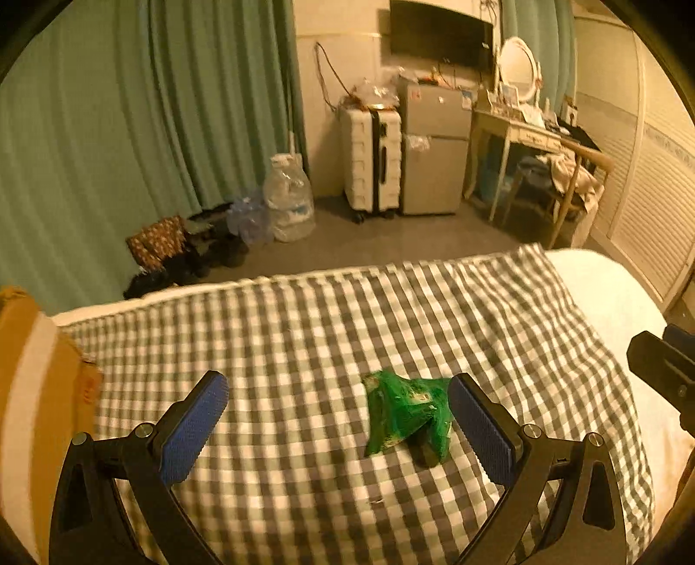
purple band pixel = Not in this picture.
estimated depth of the checked cloth near 304,330 (millimeters) = 222
